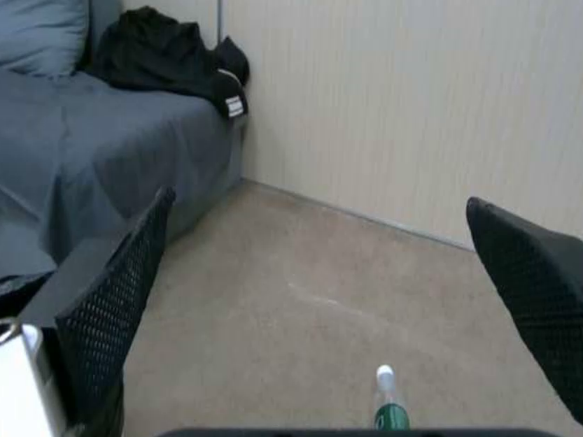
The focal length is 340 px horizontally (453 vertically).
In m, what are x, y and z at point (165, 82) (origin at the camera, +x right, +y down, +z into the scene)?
(-0.387, -0.315, 1.056)

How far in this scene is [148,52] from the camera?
44.49 inches

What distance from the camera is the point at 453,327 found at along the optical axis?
0.812 m

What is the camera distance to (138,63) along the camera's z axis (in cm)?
109.9

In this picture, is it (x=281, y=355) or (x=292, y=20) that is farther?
(x=292, y=20)

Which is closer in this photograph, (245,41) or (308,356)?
(308,356)

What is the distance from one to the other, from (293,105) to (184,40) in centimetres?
40.8

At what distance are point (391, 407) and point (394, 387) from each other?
0.087 metres

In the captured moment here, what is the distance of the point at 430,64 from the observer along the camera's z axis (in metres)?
1.009

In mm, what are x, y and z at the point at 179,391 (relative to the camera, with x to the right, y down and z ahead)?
(-204, 238, 630)

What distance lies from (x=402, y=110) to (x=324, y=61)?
27.8 cm

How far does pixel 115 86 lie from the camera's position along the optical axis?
1053 mm

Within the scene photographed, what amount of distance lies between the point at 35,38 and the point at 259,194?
0.821 m

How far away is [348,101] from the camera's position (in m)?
1.130

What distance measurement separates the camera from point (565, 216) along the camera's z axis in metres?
0.966

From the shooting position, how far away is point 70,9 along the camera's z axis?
1.136m

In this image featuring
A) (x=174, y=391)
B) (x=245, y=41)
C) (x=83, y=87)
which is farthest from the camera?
(x=245, y=41)

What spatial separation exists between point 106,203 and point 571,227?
3.967ft

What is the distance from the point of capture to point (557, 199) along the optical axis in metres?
0.963

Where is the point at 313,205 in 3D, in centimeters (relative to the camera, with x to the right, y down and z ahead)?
(8.3, -3.6, 126.3)

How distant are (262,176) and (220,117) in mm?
303

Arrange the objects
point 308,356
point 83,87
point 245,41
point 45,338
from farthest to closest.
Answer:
point 245,41
point 83,87
point 308,356
point 45,338

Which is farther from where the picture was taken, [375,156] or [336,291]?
[375,156]
